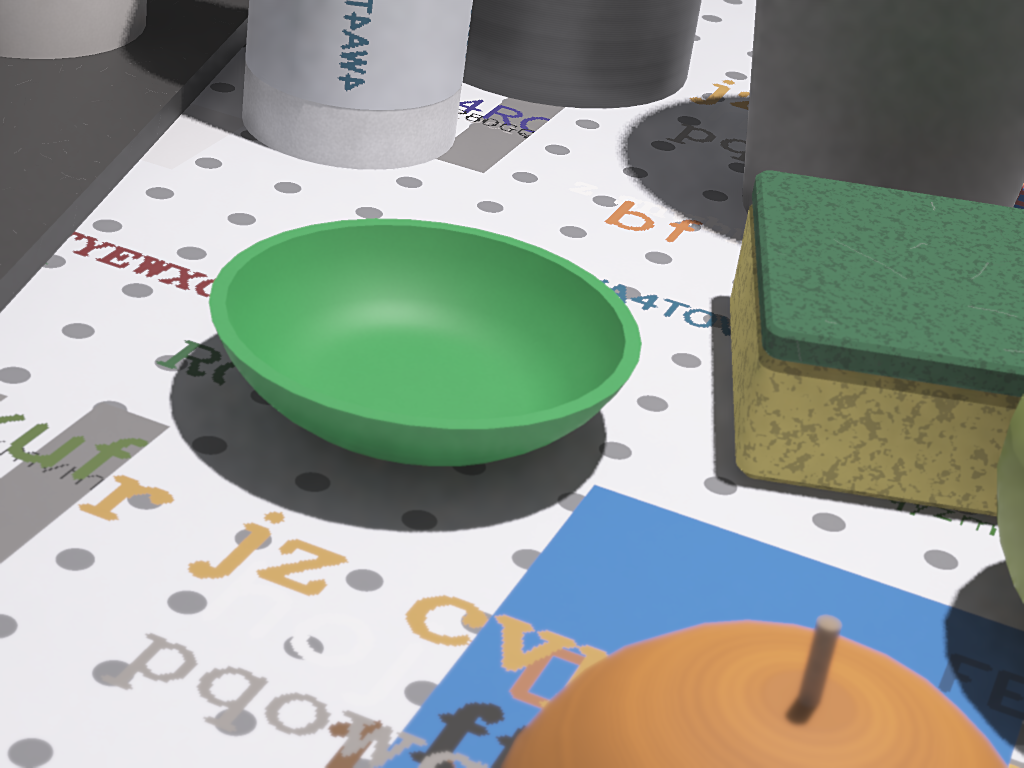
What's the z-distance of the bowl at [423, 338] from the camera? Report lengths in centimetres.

38.1

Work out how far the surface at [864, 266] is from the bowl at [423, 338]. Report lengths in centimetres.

8.6

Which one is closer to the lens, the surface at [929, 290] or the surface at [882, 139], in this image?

surface at [929, 290]

